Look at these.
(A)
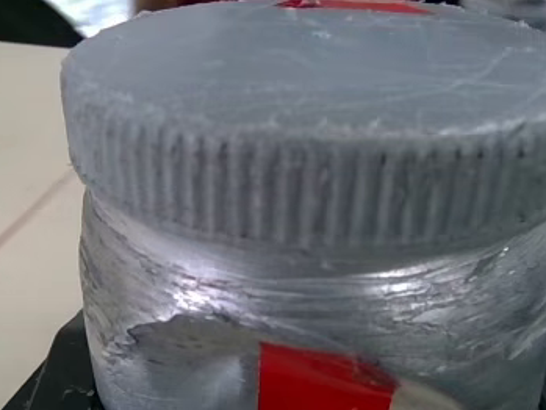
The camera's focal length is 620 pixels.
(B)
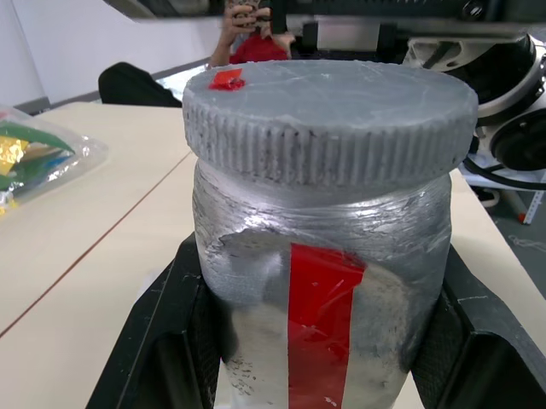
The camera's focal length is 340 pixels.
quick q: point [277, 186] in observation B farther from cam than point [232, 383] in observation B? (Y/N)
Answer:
N
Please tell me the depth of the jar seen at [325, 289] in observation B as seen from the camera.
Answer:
5.6 centimetres
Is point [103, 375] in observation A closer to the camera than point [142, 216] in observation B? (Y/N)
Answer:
Y
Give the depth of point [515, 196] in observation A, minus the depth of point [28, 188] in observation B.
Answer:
-28.9 centimetres
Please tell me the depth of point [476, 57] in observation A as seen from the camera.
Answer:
6.4 centimetres
